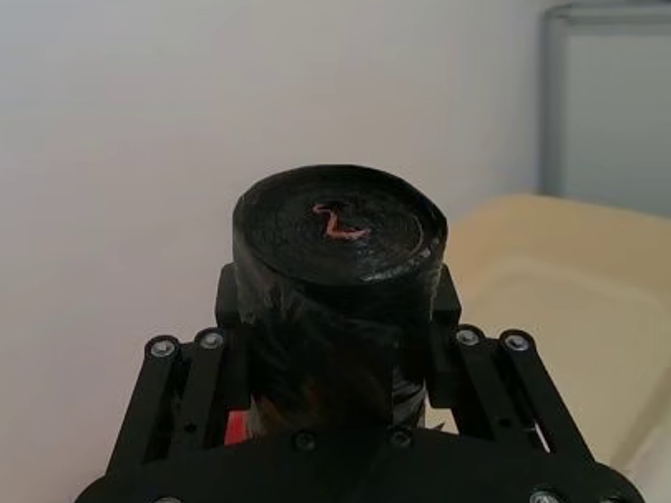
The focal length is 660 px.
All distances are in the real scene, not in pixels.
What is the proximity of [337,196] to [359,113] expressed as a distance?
0.45 metres

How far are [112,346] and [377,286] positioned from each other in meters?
0.37

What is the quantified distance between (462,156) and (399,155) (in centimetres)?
11.5

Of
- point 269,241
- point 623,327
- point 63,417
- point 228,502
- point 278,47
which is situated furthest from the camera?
point 623,327

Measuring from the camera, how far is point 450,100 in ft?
2.23

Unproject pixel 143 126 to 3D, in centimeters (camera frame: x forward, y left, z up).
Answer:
(42.8, 12.7, 8.2)

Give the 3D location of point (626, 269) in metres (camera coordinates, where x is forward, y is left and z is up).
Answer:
(0.611, -0.269, -0.017)

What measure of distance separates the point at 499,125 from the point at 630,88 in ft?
0.48

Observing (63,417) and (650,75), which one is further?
(650,75)

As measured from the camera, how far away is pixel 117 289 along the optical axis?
1.467 feet

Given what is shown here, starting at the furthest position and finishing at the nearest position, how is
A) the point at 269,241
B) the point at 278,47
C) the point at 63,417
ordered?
the point at 278,47 → the point at 63,417 → the point at 269,241

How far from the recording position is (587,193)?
0.82 meters

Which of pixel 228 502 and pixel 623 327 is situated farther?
pixel 623 327

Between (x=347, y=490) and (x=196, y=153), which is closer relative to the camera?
(x=347, y=490)

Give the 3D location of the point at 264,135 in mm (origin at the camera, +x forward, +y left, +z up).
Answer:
(507, 55, 90)

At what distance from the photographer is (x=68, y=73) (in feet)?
1.25

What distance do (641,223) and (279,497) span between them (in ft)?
1.88

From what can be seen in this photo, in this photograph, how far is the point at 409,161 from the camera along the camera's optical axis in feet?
2.15

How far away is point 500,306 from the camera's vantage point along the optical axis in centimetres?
61.8

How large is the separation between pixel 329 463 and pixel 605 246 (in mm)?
573

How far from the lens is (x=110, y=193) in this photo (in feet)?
1.39

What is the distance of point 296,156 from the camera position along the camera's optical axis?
537 mm

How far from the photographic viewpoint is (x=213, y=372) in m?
0.14
